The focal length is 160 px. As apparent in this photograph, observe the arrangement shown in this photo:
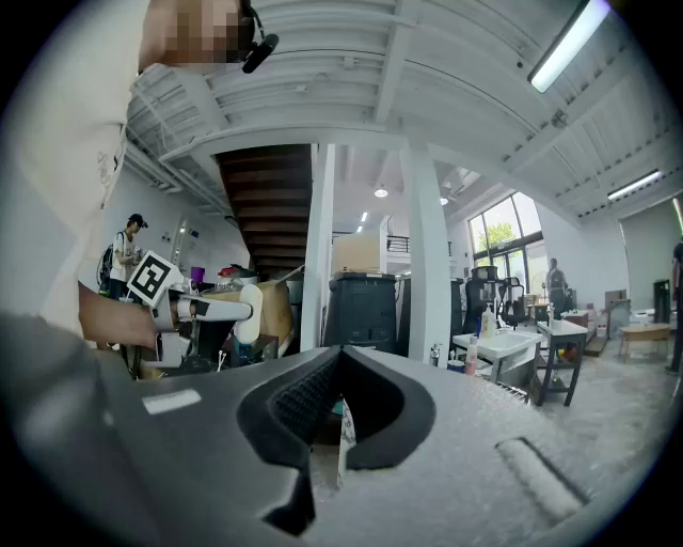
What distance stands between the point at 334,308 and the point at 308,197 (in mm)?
1562

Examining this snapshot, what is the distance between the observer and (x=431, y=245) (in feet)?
3.46

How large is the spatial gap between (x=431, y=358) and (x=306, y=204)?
2265mm

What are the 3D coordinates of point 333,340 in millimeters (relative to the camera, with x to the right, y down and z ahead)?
(-68, 553, 1213)

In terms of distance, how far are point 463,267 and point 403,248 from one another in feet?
8.61

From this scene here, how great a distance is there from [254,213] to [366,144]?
1.83 m

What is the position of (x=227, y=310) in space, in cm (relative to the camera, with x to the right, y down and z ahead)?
(-16.1, 5.7, 19.7)

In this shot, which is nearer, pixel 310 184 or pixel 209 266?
pixel 310 184

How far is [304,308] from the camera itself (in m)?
1.17

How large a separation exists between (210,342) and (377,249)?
92.85 inches

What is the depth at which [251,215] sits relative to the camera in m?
2.21

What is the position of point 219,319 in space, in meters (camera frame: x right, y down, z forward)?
(-0.169, 0.069, 0.186)

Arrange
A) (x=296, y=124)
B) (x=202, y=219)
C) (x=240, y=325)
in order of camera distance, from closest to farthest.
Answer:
(x=240, y=325)
(x=296, y=124)
(x=202, y=219)

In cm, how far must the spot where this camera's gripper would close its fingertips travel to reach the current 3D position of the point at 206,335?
24.5

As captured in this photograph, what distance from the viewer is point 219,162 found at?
1556 millimetres

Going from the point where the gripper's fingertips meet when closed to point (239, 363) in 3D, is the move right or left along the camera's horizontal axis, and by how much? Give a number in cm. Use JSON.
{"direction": "left", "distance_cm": 43.8}

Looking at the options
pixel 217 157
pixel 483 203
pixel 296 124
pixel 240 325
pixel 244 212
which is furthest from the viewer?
pixel 483 203

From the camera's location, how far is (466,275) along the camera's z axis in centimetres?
548.3

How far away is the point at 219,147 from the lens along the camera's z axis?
1.30m

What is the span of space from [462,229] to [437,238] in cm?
664.8

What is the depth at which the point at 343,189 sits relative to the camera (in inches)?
236.09

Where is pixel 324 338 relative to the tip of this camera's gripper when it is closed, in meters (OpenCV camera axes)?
(-0.150, 0.570, 1.304)

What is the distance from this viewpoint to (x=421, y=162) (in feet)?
3.83

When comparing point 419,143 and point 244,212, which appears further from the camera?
point 244,212

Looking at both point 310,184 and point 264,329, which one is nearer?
point 264,329

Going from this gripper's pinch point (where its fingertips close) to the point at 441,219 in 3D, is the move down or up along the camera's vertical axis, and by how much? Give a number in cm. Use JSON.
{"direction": "up", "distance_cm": 43.9}

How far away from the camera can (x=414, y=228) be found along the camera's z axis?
1.20m
